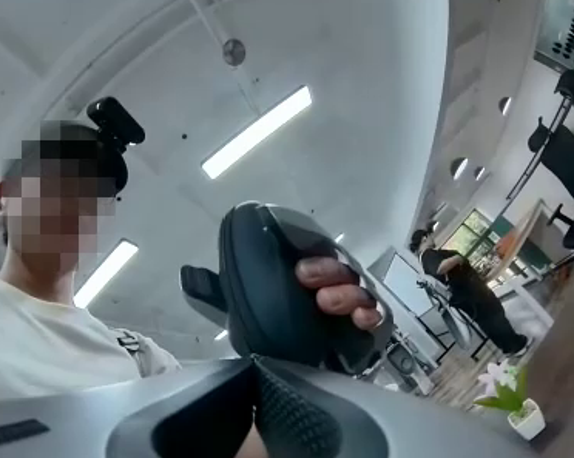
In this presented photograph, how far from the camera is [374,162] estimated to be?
4.07 meters

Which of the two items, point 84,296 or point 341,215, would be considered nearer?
point 84,296

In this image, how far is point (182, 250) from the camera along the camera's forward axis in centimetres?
343.0

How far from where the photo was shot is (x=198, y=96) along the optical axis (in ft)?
7.02

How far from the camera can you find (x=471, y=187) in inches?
247.97

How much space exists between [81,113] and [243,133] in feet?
4.76

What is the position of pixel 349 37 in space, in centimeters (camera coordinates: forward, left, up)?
(240.0, -81.1, 232.4)

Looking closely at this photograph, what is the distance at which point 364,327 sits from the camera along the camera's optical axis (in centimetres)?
12.6

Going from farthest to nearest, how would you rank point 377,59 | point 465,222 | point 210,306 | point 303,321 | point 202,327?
point 465,222 → point 202,327 → point 377,59 → point 210,306 → point 303,321

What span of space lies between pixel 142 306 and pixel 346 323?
461.2 centimetres

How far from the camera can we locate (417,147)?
9.746 ft

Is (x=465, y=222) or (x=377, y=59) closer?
(x=377, y=59)

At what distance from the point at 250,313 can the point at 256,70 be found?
2.87 metres

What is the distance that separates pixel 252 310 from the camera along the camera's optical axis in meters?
0.12

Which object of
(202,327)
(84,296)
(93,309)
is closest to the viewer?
(84,296)

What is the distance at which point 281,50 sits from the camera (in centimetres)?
230.0

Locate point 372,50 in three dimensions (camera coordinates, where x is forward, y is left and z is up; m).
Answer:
(2.325, -1.040, 2.083)

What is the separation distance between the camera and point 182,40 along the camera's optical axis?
1.68m

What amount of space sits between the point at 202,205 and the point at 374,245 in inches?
161.44

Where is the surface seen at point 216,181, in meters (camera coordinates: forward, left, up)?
(3.019, 0.937, 0.656)

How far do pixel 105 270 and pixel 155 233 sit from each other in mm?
1050

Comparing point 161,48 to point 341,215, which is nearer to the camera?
point 161,48

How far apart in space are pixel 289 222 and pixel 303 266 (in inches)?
1.05
